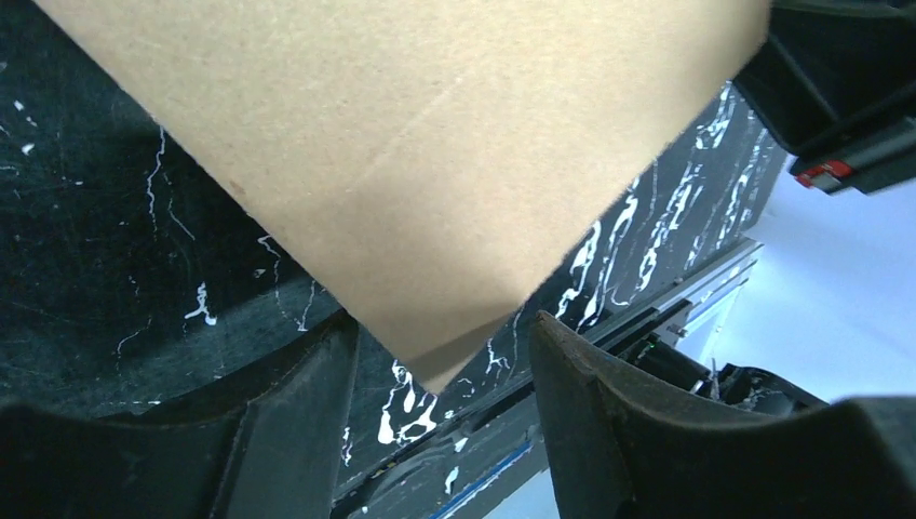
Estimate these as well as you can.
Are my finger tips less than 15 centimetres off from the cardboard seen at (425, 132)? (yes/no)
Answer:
yes
